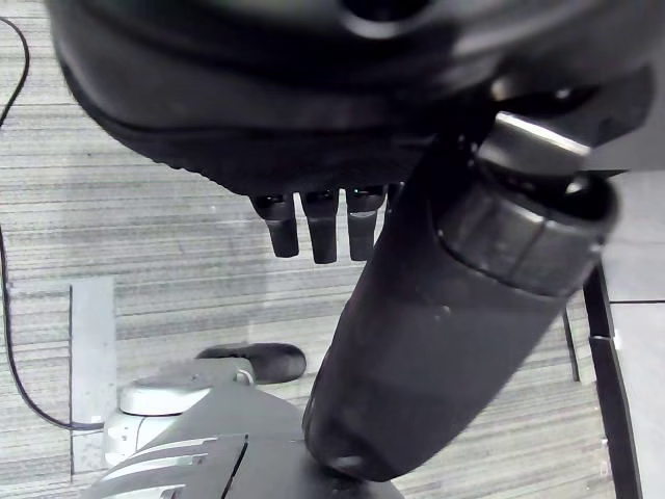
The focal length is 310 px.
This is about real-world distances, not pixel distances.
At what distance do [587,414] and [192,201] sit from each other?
956 millimetres

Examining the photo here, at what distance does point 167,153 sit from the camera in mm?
62

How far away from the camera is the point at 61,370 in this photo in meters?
0.537

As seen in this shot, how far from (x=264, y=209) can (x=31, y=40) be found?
82.7 centimetres

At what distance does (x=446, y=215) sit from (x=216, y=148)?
44 mm

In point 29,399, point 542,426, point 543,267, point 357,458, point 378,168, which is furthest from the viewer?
point 542,426

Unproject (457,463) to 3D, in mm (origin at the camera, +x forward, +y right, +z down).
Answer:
(634, 226, 407)

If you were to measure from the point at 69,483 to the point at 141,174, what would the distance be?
54.7cm

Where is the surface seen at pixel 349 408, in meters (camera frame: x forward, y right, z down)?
(0.074, 0.001, 0.035)

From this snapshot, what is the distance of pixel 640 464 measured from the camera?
2.112 feet

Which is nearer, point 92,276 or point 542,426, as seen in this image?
point 92,276

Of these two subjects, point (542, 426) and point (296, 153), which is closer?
point (296, 153)

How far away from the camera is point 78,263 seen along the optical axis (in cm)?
56.4

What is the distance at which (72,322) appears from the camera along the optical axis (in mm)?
547

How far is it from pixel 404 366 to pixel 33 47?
2.985 ft

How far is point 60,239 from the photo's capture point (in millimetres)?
565

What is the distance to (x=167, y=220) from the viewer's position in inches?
23.40

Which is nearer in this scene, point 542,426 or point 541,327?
point 541,327

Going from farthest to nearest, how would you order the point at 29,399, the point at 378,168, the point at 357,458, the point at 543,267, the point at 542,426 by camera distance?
1. the point at 542,426
2. the point at 29,399
3. the point at 357,458
4. the point at 378,168
5. the point at 543,267

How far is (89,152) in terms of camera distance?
589 millimetres

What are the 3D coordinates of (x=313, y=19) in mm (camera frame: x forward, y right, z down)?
(41, -4, -31)

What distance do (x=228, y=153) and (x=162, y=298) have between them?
0.607m

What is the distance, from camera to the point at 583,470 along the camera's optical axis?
0.684m
